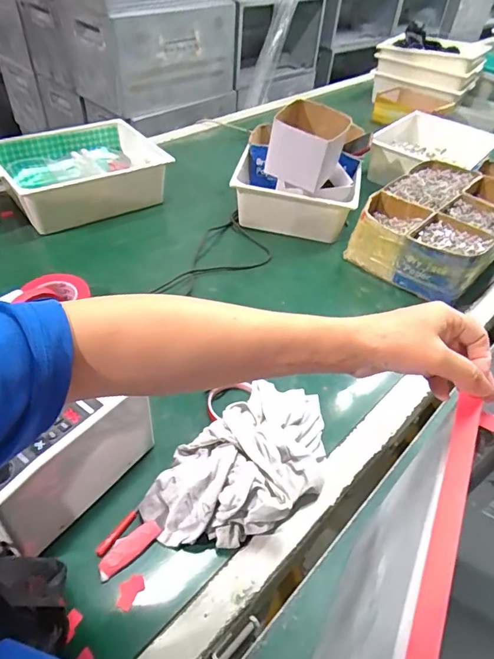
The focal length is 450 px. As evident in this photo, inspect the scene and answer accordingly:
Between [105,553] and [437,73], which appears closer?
[105,553]

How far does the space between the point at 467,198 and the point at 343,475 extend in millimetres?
746

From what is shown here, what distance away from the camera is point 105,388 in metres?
0.304

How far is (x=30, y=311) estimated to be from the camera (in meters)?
0.270

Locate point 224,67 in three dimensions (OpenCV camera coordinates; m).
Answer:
(-0.089, -1.054, 1.805)

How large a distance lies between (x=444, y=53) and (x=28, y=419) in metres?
1.989

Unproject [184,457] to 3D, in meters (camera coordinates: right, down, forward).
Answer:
(-0.083, 0.168, 0.590)

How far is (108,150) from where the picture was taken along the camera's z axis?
1139mm

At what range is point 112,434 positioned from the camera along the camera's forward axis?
0.614 metres

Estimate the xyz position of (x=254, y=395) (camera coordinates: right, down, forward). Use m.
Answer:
(0.012, 0.103, 0.699)

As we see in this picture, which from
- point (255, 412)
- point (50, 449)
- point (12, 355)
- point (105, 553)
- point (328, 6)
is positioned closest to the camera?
point (12, 355)

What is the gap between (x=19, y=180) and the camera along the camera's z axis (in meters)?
0.994

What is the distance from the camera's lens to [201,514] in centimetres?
53.8

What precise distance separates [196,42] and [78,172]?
99.7cm

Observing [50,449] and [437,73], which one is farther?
[437,73]

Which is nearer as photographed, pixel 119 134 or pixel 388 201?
pixel 388 201

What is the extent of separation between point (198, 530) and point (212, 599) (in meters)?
0.073

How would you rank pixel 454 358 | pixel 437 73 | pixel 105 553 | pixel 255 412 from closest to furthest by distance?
pixel 454 358
pixel 105 553
pixel 255 412
pixel 437 73

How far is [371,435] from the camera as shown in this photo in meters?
0.676

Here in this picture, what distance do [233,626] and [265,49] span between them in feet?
6.467

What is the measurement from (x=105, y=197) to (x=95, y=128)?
9.67 inches

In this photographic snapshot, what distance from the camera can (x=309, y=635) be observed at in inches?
19.64

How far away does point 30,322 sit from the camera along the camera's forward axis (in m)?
0.263
